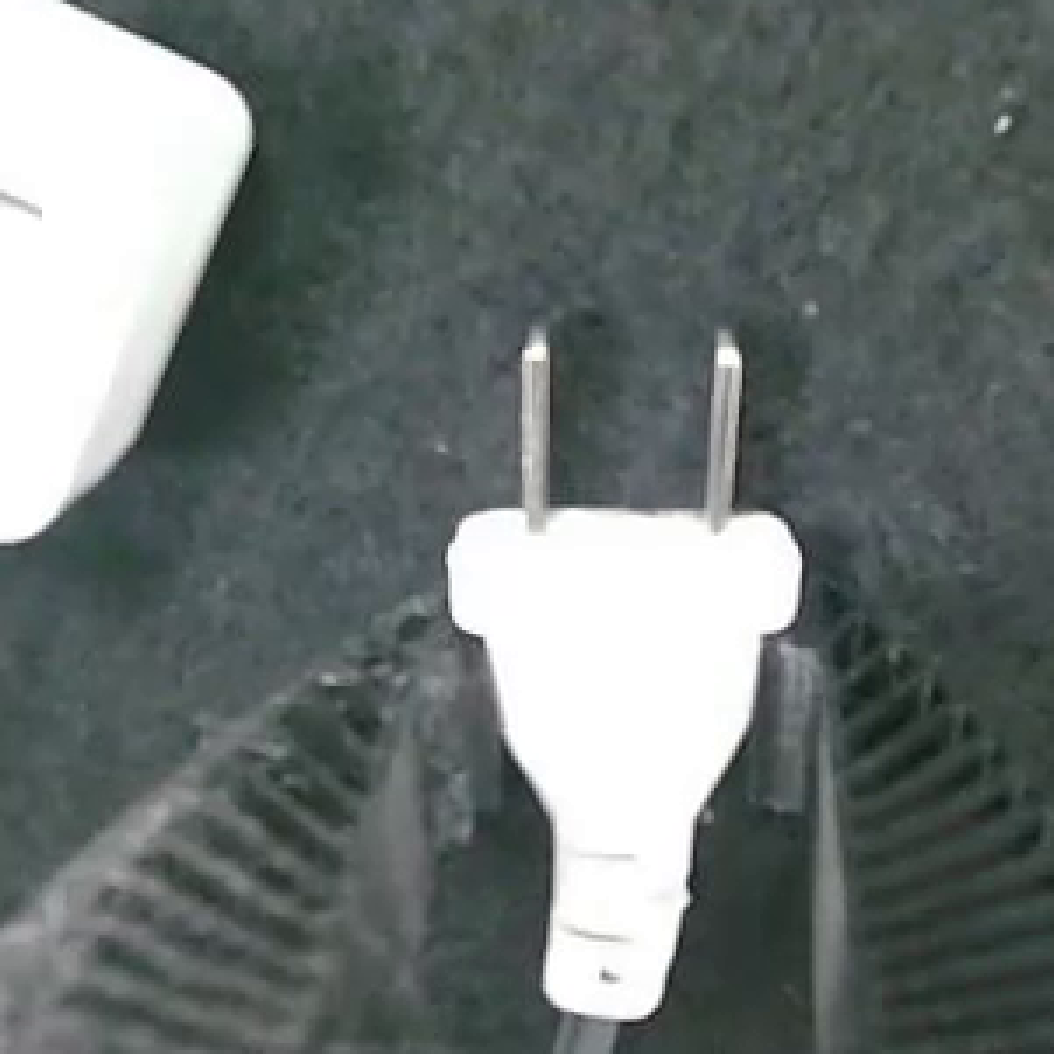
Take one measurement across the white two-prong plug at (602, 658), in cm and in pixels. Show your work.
True size ~ 2.3 cm
Edges: (451, 606), (749, 709)
Apparent size = sqrt((749 - 451)**2 + (709 - 606)**2) = 315 px
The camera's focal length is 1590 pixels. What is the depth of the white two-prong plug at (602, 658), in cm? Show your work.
Depth = focal length * true size / apparent size = 1590 * 2.3 / 315 = 11.6 cm
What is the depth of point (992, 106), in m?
0.11
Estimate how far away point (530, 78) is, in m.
0.11
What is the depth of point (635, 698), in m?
0.11
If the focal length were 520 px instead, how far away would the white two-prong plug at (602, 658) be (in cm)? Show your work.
Depth = focal length * true size / apparent size = 520 * 2.3 / 315 = 3.8 cm
